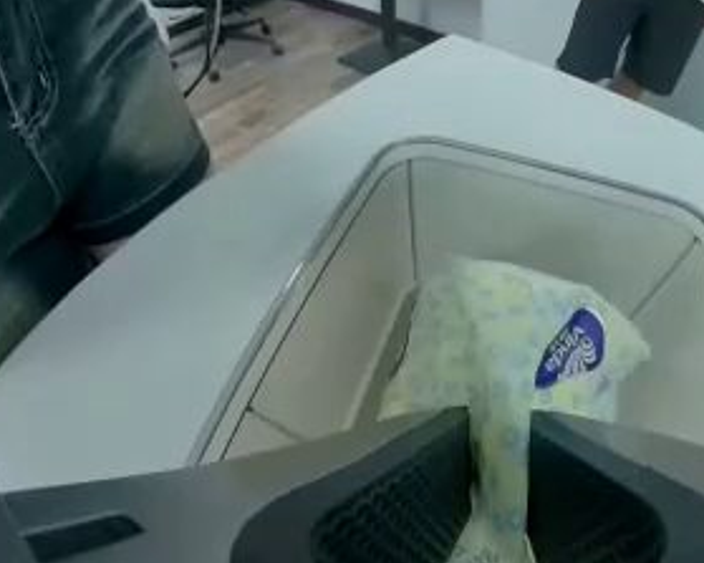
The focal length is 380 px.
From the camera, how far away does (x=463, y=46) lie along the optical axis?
357mm

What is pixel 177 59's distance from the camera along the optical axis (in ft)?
6.634

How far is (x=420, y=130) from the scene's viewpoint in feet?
0.923

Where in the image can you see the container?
[301,314]

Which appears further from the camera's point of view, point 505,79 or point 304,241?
point 505,79

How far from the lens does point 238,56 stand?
1947 mm

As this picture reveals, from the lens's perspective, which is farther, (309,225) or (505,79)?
(505,79)

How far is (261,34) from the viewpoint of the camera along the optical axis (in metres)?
2.051

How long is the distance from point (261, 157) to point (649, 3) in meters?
1.137

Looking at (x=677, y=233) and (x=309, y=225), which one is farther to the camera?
(x=309, y=225)

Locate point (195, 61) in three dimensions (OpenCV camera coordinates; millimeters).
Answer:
(-940, -1153, 1986)

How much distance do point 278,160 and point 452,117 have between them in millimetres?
142

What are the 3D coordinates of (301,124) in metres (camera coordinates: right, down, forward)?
(-0.045, -0.121, 0.299)

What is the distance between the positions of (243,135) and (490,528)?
5.609ft

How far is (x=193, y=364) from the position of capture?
20.7 cm

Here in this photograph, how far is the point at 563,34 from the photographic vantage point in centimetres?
124.5

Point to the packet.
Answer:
(505, 352)

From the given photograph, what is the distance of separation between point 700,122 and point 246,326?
183.6 centimetres

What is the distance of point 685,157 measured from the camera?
0.770ft
